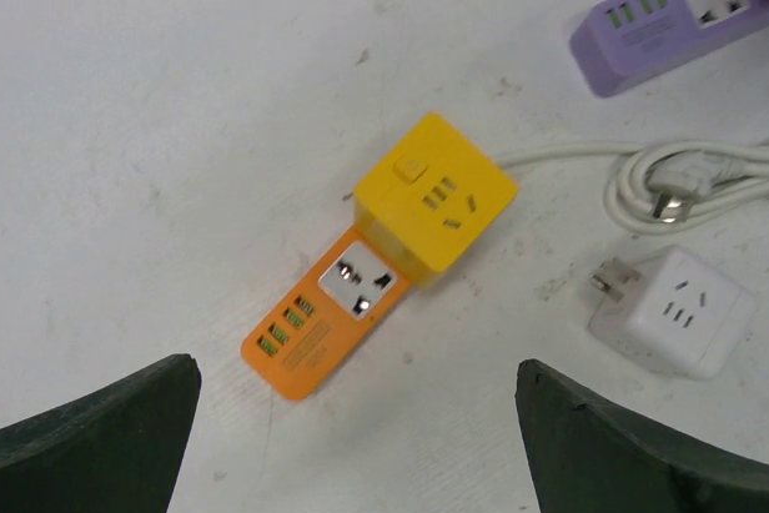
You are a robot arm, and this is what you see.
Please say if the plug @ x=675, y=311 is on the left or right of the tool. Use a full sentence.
In the photo, the plug @ x=675, y=311 is found to the right of the gripper.
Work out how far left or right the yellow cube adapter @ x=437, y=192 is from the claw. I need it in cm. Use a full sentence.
Measured left/right from the fingertips, the yellow cube adapter @ x=437, y=192 sits 3.4 cm right.
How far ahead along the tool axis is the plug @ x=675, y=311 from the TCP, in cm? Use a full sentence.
In the pointing direction, the distance still to close between the jaws and the plug @ x=675, y=311 is 10.0 cm.
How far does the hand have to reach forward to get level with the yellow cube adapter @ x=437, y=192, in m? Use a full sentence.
Moving straight along its axis, the tool tip reaches the level of the yellow cube adapter @ x=437, y=192 after 0.122 m.
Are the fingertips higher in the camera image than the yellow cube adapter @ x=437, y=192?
No.
